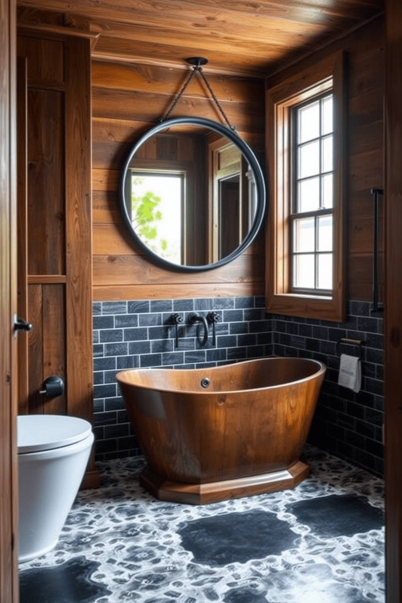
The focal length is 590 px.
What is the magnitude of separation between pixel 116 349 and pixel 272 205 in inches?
58.5

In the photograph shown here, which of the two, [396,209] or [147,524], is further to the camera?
[147,524]

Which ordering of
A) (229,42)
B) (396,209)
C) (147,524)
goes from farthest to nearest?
(229,42) → (147,524) → (396,209)

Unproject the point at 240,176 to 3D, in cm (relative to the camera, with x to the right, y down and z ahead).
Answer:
(28, -88, 415)

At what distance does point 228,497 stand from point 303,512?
0.41 meters

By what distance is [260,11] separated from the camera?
123 inches

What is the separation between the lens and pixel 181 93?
393 cm

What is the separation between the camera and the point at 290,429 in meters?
3.24

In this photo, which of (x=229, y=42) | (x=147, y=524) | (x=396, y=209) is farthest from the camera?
(x=229, y=42)

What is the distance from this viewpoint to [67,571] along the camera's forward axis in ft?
7.83

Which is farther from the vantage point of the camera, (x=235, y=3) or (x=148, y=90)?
(x=148, y=90)

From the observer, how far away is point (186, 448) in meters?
3.05

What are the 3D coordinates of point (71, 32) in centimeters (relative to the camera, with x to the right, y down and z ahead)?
(-70, -146, 320)

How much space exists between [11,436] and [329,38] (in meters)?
3.05

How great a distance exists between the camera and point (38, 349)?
324 centimetres

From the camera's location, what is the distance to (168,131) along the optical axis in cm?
395

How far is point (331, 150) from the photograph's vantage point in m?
3.73

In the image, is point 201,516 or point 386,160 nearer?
point 386,160

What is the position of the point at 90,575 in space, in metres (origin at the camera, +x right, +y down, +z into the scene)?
(-0.44, 1.10, 2.36)

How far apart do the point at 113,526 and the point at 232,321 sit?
177 centimetres

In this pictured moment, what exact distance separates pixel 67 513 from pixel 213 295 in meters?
1.88

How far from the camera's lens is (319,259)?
12.7 feet

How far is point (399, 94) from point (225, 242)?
288cm
